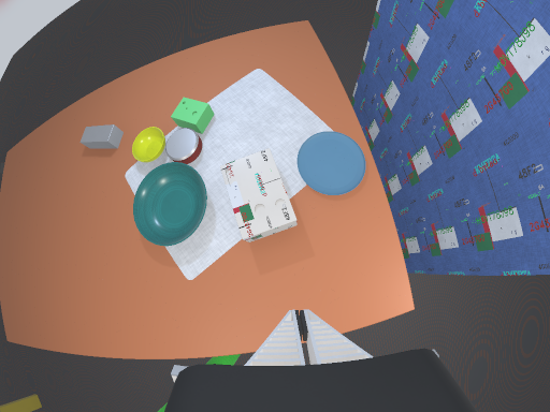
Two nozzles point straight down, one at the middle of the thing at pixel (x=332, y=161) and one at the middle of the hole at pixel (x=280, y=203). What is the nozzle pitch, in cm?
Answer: 14.9
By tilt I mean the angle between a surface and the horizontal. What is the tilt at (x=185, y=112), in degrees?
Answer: 0
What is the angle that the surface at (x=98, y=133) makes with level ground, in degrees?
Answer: 0
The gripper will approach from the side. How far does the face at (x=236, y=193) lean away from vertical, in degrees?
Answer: 90
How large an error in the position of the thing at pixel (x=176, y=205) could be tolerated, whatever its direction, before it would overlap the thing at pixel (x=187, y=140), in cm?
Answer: 1.2
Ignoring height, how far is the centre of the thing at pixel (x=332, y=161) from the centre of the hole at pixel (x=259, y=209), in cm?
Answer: 18.3
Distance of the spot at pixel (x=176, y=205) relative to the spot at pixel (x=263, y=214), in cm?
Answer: 21.7
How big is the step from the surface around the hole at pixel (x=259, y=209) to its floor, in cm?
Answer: 0.5
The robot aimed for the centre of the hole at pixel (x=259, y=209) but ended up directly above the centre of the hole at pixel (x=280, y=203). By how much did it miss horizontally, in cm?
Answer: 3.8
